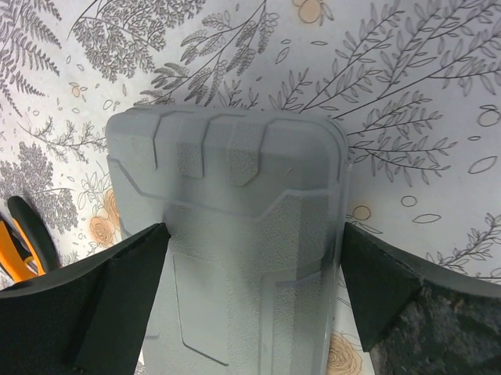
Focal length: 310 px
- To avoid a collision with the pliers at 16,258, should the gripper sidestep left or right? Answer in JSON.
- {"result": "right"}
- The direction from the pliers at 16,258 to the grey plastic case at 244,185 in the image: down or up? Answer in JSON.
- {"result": "up"}
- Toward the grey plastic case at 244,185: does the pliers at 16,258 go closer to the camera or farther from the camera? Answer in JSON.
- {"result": "closer"}
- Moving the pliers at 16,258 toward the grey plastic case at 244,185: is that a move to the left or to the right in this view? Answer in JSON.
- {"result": "right"}
